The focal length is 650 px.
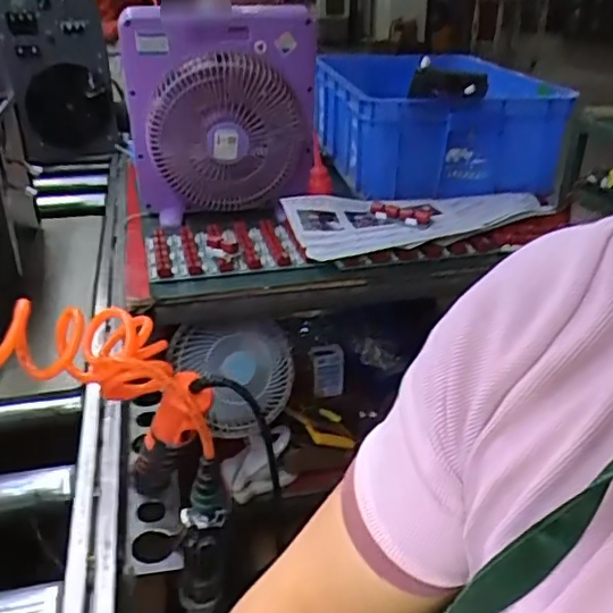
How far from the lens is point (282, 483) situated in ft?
3.787

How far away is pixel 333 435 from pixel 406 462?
0.906 metres

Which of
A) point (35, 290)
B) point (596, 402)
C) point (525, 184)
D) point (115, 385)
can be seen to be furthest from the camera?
point (525, 184)

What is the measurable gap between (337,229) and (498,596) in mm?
886

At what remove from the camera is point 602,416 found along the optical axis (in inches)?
8.44

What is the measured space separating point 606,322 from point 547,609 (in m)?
0.096

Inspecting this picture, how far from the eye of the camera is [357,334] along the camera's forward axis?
1.459m

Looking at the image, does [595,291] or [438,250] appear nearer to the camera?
[595,291]

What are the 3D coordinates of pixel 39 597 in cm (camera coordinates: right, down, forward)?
(-22.7, 24.7, 55.5)

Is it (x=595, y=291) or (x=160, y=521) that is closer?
(x=595, y=291)

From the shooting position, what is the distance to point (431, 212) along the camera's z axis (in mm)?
1150

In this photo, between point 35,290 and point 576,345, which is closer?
point 576,345

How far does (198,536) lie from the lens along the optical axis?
23.55 inches

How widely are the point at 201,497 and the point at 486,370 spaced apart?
0.401 metres

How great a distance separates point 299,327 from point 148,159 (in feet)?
1.760

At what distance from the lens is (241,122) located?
3.541 feet

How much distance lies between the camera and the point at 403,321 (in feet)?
4.875

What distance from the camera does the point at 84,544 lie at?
0.584 meters

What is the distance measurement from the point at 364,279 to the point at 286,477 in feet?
1.292

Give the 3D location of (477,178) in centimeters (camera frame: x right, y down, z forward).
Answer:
(32.9, -24.6, 125.7)

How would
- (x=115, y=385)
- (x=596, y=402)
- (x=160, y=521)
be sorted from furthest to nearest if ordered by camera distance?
(x=160, y=521) → (x=115, y=385) → (x=596, y=402)

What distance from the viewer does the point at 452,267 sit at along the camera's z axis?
1.068m

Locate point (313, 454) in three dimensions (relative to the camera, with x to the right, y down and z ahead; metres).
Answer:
(0.013, 0.263, 1.159)
